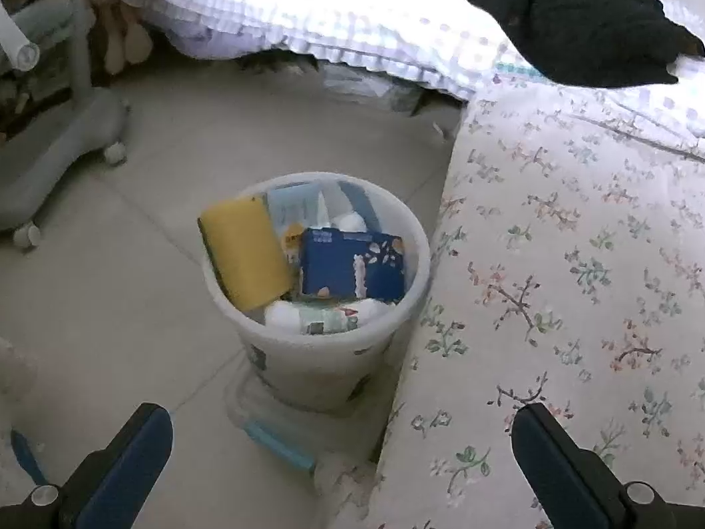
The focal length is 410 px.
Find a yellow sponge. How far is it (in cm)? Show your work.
Position in the image: (243, 250)
Edges: (226, 200), (266, 306)
Apparent size = √((266 − 226)² + (306 − 200)²) = 113 px
True size ≈ 9.1 cm
Distance = focal length × true size ÷ apparent size = 410 × 9.1 ÷ 113 = 33.0 cm
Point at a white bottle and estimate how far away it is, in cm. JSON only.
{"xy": [321, 316], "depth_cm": 32.7}
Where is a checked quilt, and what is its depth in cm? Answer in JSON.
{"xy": [357, 6], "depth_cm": 65.0}
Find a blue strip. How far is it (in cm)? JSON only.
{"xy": [279, 443], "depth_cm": 40.9}
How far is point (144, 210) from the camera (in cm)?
80.3
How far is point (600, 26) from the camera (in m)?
0.404
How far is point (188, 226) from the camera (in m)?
0.772
